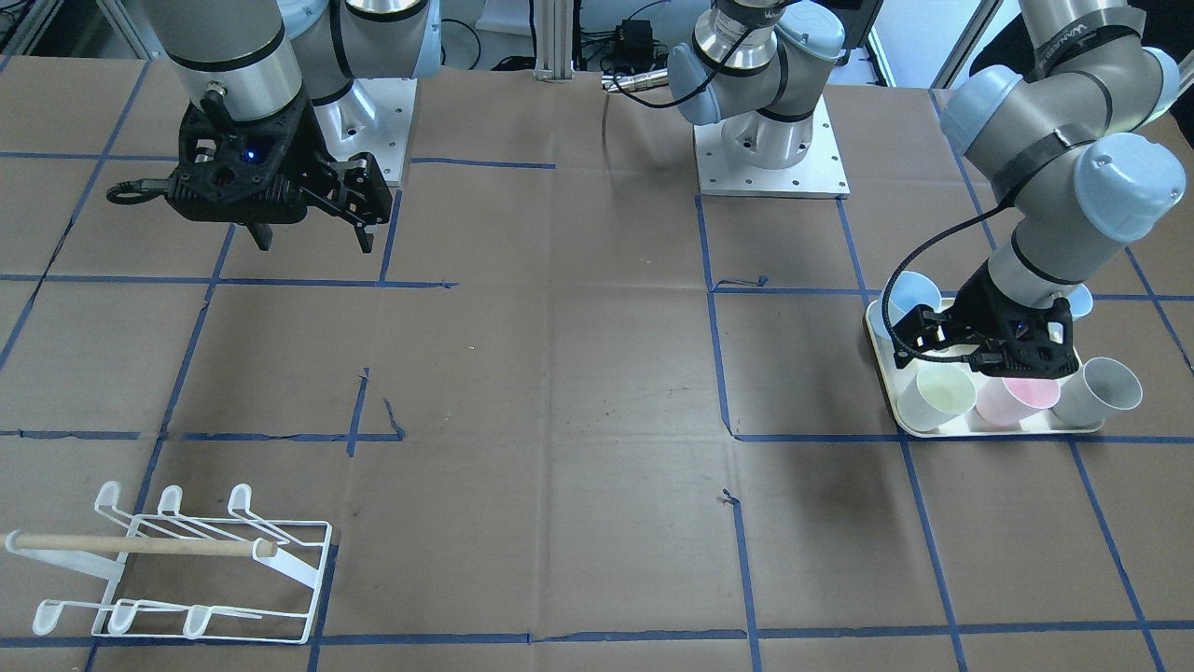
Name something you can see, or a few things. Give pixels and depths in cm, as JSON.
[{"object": "aluminium frame post", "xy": [554, 18], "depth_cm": 108.8}, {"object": "grey cup", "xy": [1104, 387], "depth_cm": 87.9}, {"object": "white wire cup rack", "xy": [236, 575], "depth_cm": 74.7}]
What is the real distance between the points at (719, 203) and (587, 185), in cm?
22.2
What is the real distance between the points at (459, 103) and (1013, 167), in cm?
89.1
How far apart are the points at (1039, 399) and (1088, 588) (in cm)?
23.5
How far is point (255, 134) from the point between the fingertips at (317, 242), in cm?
16.3
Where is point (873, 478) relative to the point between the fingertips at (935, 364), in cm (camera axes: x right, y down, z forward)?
-4.6, 15.1, 6.7
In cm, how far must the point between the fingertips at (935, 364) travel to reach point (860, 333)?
17.9
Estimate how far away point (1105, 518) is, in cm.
83.5
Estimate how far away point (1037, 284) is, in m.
0.590
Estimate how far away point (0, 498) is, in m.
0.782
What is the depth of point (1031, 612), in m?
0.771
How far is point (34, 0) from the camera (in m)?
2.309
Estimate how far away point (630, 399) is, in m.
0.886
